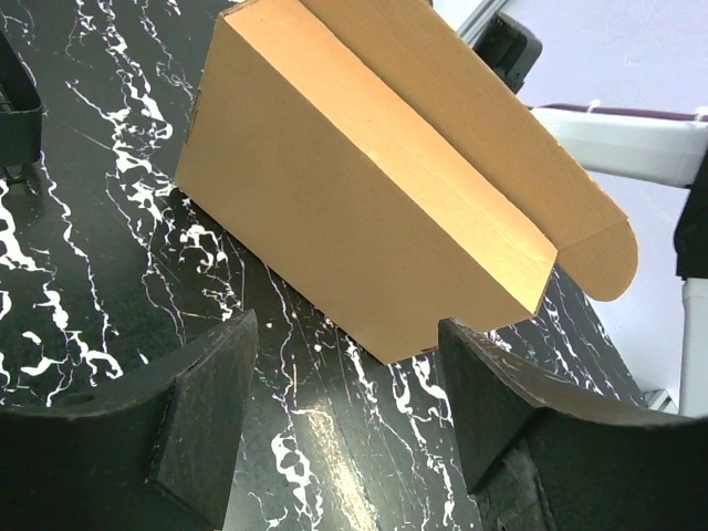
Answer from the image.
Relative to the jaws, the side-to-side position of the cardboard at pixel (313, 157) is 2.6cm left.
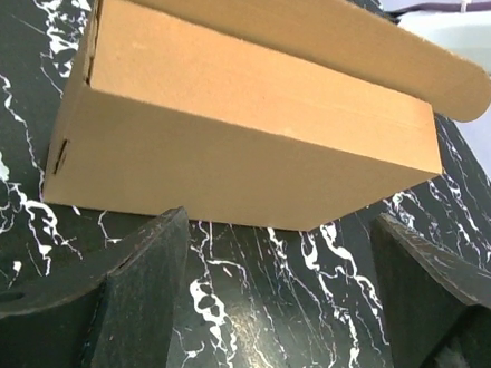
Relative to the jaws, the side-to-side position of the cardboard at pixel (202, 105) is 4.8cm left.
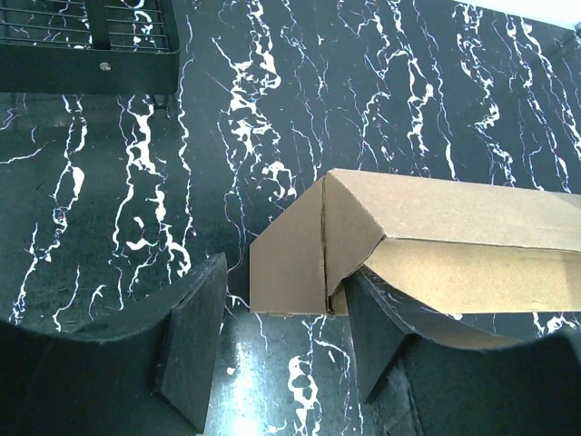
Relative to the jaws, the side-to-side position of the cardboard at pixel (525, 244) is 8.9cm right.
